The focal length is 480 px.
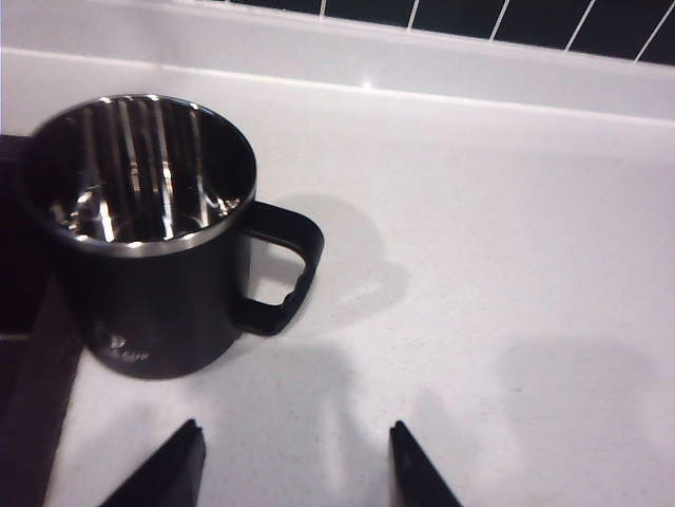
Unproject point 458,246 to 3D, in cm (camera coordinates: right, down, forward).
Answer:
(8.1, -0.4, 34.0)

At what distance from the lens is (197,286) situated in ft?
0.613

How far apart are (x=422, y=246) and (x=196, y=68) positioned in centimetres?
25.1

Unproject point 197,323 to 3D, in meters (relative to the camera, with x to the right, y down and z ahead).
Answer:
(-0.063, 0.031, 0.207)

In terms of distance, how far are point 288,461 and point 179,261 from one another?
0.381ft

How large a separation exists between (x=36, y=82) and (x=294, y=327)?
285 mm

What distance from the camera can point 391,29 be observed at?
41.5 cm

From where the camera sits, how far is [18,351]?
9.51 inches

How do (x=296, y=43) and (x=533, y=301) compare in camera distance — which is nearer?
(x=533, y=301)

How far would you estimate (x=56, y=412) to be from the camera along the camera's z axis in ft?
0.716

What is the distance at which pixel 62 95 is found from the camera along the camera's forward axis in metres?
0.364

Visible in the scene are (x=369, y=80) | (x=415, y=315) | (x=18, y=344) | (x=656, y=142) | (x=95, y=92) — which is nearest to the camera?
(x=18, y=344)

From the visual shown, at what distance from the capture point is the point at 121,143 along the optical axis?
212 millimetres

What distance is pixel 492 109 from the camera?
0.469 metres

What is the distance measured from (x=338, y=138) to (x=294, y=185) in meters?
0.070

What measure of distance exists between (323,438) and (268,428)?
2.7cm

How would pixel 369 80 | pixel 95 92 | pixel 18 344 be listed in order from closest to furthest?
pixel 18 344 < pixel 95 92 < pixel 369 80

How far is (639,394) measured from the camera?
0.287 metres

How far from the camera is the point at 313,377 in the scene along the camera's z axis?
0.257m

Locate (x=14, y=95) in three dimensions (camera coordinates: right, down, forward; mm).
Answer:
(-243, -115, 353)

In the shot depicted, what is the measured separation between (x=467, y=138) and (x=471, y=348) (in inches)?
8.50

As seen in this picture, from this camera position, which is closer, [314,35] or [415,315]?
[415,315]
